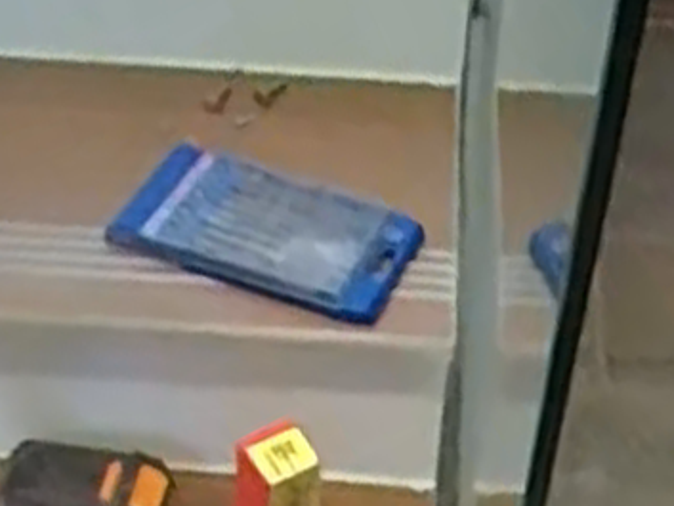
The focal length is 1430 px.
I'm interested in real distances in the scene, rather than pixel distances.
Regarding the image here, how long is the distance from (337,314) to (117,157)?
0.271 meters

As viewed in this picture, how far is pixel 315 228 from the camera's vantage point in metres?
0.942

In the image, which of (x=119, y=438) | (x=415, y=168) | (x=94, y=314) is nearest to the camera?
(x=94, y=314)

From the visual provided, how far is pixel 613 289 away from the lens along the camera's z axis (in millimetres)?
1607

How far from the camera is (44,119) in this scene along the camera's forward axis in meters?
1.063

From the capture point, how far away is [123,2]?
117.0 cm

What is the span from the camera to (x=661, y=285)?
5.181ft

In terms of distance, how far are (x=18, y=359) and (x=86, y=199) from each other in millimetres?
204

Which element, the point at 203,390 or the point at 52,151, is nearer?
the point at 203,390

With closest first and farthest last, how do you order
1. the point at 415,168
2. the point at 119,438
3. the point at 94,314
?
the point at 94,314 < the point at 119,438 < the point at 415,168

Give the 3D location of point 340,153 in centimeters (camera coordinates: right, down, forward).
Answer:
(0.3, -7.6, 109.6)

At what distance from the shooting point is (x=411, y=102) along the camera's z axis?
1093 millimetres

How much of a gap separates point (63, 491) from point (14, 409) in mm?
68

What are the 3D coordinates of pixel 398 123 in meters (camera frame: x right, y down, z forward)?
(0.047, -0.100, 1.093)

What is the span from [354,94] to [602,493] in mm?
509

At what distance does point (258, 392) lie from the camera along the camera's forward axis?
95.5cm

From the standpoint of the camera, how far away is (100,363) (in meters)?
0.937

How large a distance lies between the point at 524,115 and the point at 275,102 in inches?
7.60

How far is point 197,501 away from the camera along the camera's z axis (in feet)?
3.178

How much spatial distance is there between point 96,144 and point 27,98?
0.201 ft

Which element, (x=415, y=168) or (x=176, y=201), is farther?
(x=415, y=168)

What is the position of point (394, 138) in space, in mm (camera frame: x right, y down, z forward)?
(44, -89, 1100)
